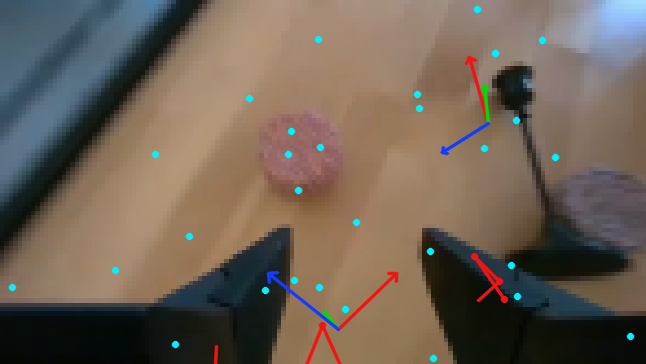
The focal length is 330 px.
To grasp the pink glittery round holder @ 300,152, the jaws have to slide left.
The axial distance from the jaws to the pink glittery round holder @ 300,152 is 13.7cm.
